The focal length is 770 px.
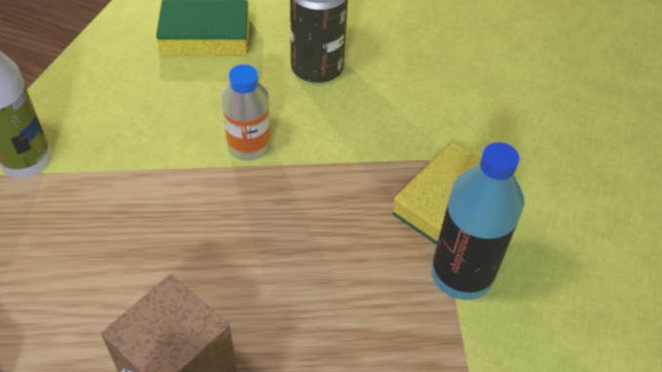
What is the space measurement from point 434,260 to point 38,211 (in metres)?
0.42

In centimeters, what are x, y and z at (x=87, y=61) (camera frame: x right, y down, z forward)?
(-30.2, -15.5, 95.3)

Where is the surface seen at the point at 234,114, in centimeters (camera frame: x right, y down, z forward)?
(-10.1, -7.5, 80.6)

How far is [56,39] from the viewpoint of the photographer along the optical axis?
6.784 feet

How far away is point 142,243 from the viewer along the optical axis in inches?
31.15

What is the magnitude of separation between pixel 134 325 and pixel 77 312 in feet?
0.45

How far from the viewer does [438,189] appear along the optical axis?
2.654 feet

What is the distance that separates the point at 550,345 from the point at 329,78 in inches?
15.92

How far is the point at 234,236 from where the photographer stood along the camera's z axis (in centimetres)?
80.1

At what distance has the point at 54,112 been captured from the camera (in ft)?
2.95

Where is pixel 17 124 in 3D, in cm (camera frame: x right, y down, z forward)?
(-32.0, -6.3, 77.9)

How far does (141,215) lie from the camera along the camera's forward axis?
0.81 m

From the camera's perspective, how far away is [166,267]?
775 millimetres

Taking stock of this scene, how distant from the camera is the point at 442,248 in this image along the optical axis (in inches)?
28.72

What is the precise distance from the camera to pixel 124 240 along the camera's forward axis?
79.3 cm
